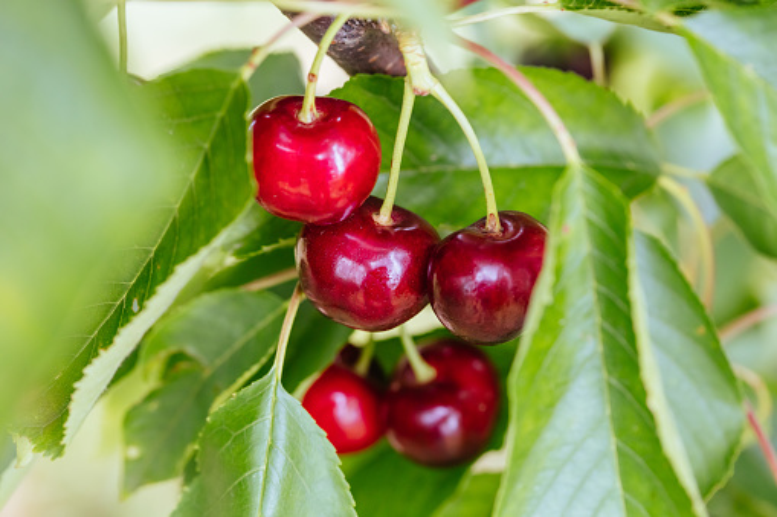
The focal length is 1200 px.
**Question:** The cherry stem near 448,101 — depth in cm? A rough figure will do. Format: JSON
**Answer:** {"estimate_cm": 21}

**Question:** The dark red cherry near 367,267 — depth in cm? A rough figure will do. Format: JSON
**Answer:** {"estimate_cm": 21}

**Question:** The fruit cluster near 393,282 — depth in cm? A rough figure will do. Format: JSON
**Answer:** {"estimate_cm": 21}

